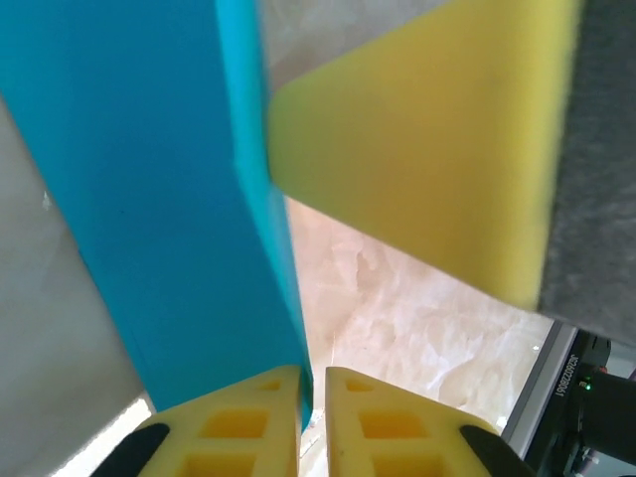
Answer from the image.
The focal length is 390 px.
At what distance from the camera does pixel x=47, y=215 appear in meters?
Around 0.08 m
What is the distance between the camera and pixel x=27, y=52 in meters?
Around 0.08 m
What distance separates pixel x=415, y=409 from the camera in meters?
Around 0.07 m
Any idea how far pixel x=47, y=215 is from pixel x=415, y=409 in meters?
Around 0.08 m
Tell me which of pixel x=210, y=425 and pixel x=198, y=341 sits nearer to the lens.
Pixel x=210, y=425
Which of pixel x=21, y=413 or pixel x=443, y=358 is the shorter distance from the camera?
Pixel x=21, y=413
